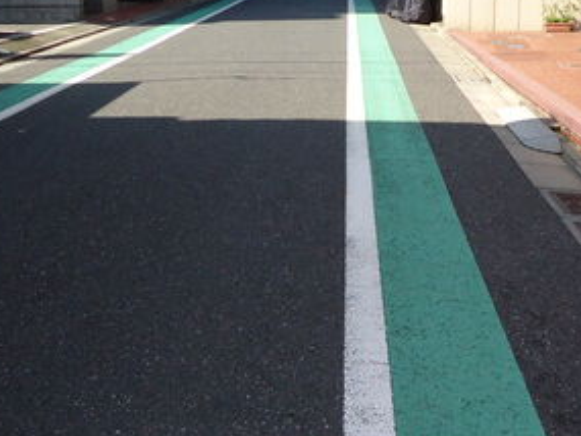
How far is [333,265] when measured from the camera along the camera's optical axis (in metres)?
4.54

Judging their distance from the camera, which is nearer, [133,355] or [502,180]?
[133,355]

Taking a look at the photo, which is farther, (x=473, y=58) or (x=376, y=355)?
(x=473, y=58)

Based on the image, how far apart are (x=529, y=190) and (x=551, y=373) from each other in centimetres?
282

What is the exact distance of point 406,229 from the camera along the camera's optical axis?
517 cm

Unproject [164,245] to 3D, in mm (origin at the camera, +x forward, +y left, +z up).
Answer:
(4883, 661, -140)

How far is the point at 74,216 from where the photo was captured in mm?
5416

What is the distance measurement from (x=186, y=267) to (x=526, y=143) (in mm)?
3962

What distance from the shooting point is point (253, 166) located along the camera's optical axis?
6608 mm

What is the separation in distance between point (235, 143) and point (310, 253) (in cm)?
282

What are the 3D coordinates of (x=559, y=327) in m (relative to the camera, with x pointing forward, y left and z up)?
(3.85, -1.12, -0.45)

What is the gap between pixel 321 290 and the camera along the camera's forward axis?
422 centimetres

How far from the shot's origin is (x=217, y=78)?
1109 centimetres

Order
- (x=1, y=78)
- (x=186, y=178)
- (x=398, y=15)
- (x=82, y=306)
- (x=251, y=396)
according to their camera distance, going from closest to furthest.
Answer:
(x=251, y=396), (x=82, y=306), (x=186, y=178), (x=1, y=78), (x=398, y=15)

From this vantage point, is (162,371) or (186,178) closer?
(162,371)

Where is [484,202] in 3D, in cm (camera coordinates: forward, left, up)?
(574, -121, 10)

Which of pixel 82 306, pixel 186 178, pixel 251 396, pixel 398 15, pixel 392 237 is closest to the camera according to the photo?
pixel 251 396

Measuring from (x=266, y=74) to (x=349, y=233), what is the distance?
6668 mm

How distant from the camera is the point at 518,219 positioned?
540cm

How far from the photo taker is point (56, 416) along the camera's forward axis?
3.14 m

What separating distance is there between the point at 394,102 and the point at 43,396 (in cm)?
670

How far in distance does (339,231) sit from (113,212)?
1382 millimetres

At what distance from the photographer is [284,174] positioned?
6.35 m
